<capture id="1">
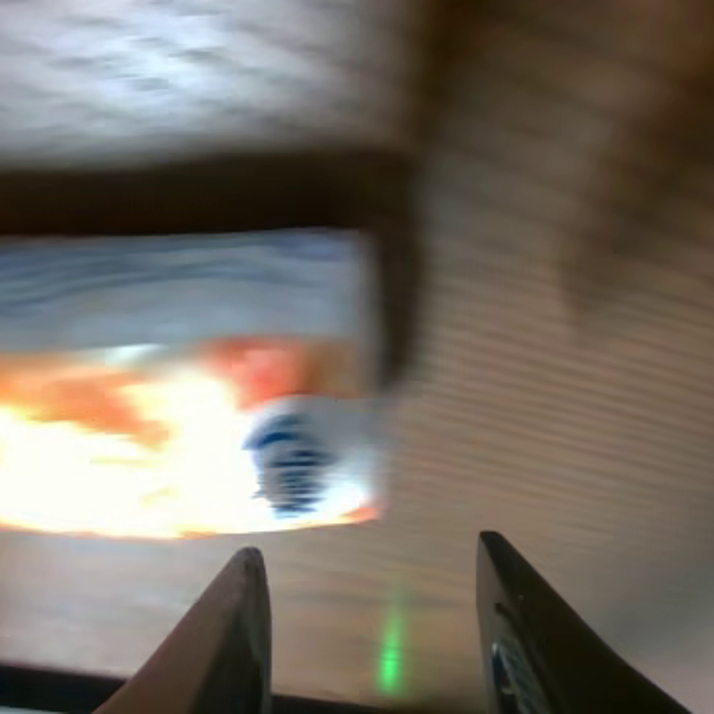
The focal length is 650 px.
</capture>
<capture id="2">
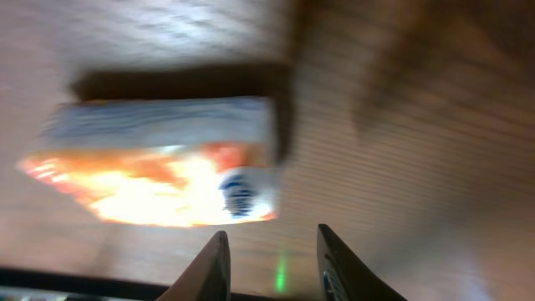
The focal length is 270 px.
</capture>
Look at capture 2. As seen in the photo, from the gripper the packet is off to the left.
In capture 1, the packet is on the left.
